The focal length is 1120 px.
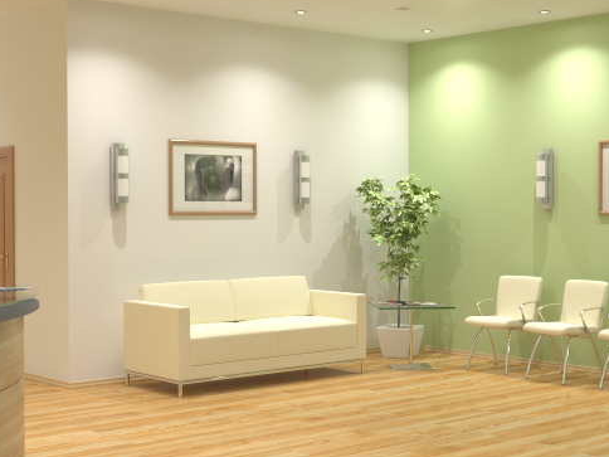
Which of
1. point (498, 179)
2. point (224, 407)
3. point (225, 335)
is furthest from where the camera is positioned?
point (498, 179)

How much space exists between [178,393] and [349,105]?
383cm

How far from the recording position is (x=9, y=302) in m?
5.02

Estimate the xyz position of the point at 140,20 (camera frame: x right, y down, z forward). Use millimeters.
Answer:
(-1466, -1858, 10061)

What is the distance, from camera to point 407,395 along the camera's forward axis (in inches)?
361

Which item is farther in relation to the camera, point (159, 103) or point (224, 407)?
point (159, 103)

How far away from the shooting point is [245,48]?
1081cm

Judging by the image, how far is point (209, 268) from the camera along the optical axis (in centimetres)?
1058

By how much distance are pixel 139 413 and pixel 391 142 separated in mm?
4804

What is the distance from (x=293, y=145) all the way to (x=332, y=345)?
7.19 feet

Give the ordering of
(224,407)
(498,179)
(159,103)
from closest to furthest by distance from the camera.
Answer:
(224,407) < (159,103) < (498,179)

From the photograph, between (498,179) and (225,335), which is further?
(498,179)

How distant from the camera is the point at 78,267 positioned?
9.71m

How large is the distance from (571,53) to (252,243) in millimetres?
3564

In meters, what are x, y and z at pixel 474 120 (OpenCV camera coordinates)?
(1.76, -1.12, 11.48)

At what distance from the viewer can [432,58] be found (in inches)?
470

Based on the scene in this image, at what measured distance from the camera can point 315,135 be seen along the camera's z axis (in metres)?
11.4

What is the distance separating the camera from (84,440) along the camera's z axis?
7534mm

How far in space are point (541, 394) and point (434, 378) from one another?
3.96 feet

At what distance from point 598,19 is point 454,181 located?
2.33 m

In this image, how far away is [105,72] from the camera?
985 centimetres

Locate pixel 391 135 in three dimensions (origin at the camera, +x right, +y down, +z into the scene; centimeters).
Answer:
(95, -101, 1207)

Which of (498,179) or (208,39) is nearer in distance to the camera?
(208,39)
